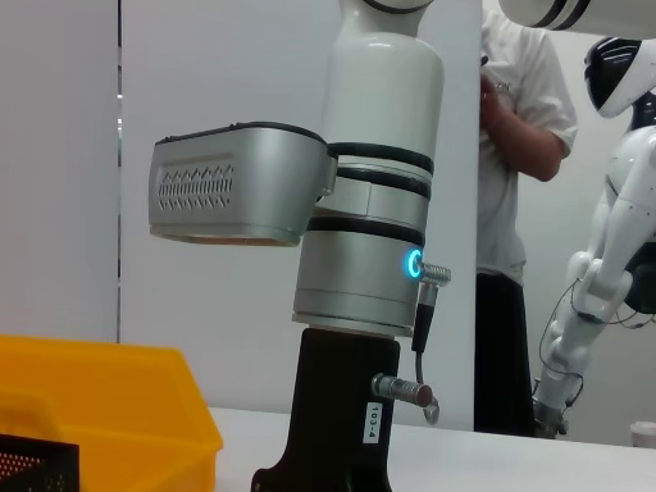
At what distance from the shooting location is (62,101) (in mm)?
781

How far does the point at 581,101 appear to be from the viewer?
7.931 feet

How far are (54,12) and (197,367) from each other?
1.311 ft

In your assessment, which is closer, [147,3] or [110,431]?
[110,431]

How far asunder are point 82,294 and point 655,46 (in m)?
1.603

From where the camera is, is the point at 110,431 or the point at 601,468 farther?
the point at 601,468

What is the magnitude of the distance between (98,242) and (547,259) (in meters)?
1.853

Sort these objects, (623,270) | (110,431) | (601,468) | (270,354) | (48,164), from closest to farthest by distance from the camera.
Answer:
(110,431), (601,468), (48,164), (270,354), (623,270)

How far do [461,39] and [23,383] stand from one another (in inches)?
20.63

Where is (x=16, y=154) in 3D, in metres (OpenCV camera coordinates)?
(-0.288, -0.085, 0.717)

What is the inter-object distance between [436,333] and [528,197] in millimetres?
1730

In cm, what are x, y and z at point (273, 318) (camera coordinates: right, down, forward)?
(-5.9, 7.9, 84.7)

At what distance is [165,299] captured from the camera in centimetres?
87.0

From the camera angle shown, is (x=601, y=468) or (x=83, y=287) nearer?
(x=601, y=468)

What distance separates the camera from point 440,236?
0.809 meters

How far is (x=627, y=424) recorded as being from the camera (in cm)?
227.4

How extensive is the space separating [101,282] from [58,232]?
95mm

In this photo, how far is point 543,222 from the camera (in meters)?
2.443

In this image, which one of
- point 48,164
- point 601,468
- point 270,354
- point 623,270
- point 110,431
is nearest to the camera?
point 110,431

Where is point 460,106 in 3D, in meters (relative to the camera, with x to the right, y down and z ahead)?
(0.134, -0.141, 0.798)

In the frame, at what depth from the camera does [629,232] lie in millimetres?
1798

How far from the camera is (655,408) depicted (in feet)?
7.395

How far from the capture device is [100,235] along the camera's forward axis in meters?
0.850
